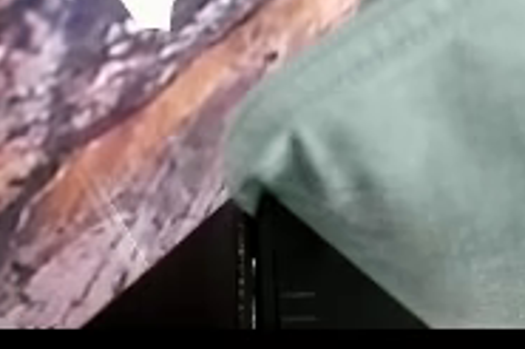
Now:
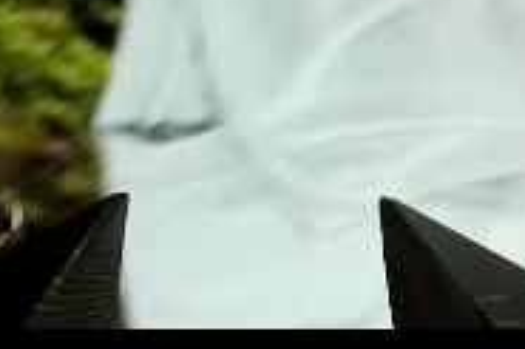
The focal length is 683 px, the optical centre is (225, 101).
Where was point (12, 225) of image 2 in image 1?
out of view
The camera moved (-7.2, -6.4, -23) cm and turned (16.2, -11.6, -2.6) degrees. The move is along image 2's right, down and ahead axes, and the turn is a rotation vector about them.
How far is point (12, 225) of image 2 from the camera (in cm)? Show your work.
In image 1: out of view, so can't triangulate
Depth ~ 29.3 cm
